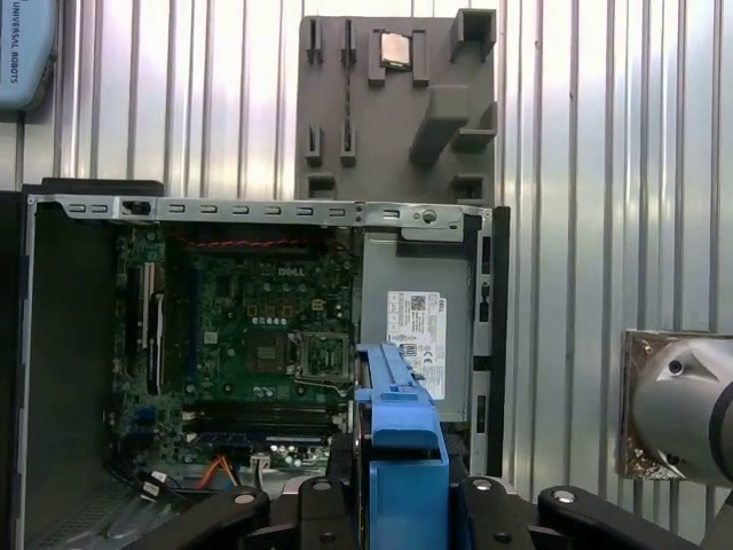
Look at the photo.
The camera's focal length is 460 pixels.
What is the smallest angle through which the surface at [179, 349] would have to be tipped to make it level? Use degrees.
88 deg.

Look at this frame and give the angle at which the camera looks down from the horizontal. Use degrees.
88 deg.

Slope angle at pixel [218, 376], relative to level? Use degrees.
1 deg.

